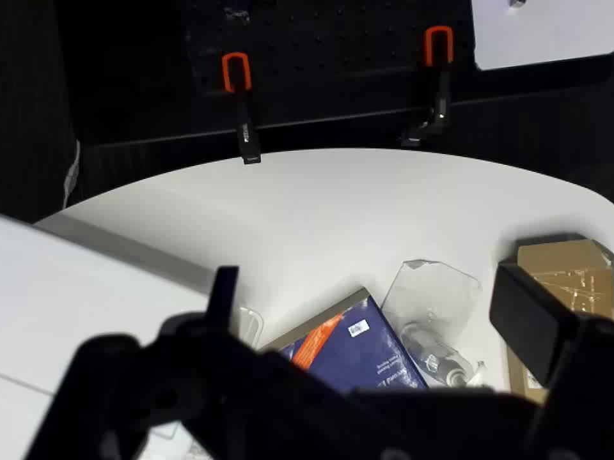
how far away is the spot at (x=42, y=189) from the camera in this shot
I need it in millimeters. About 1461 millimeters.
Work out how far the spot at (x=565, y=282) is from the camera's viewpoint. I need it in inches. About 25.5 inches.
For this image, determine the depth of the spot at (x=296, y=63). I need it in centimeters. About 60.9 centimeters.
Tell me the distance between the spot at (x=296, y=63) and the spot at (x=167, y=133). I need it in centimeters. About 19.6 centimeters.
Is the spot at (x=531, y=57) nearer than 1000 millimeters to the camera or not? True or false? True.
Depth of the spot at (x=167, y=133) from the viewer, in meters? About 0.627 meters.
